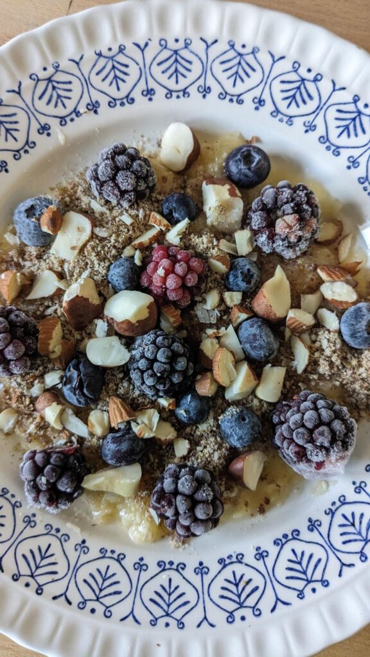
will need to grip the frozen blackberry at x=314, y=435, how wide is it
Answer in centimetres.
2 cm.

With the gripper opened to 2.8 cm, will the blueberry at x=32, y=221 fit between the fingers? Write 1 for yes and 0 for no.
1

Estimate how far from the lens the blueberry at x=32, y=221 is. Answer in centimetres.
16 cm.

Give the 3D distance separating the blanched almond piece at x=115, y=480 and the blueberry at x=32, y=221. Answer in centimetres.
8 cm.

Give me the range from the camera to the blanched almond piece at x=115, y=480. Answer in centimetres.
16 cm.

